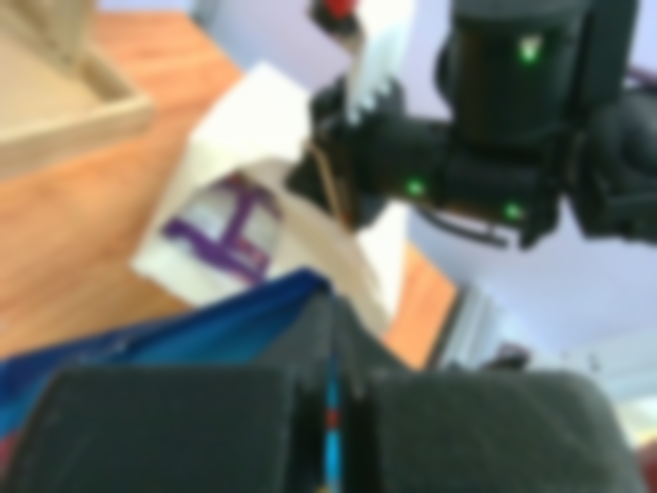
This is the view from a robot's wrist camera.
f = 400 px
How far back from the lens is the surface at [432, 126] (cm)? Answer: 23.5
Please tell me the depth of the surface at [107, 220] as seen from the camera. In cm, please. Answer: 41.9
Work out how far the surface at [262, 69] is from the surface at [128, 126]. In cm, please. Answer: 18.3
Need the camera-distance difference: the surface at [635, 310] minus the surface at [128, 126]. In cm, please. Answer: 18.4
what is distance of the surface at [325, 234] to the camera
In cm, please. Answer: 40.3
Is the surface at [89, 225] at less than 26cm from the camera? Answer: no
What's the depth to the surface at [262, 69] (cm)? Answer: 52.4
